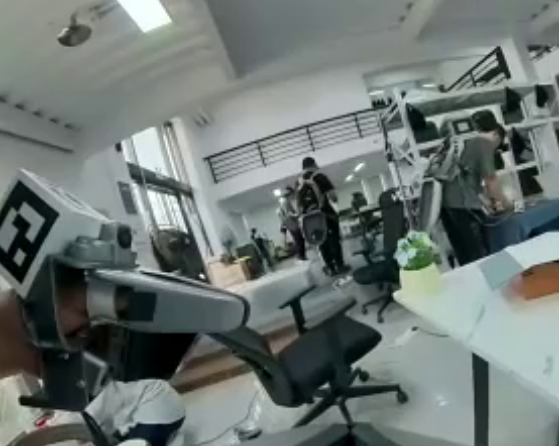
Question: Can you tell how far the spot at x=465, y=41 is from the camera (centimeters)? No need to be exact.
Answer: 296 cm from the camera.

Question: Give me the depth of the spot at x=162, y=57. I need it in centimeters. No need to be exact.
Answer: 271 cm or so.

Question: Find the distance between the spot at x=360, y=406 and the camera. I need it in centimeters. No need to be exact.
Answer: 141 cm or so.

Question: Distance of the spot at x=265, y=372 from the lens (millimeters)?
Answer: 1284 mm.

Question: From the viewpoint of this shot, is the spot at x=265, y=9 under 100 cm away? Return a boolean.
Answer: false

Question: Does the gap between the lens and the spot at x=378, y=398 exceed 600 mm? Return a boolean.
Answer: true

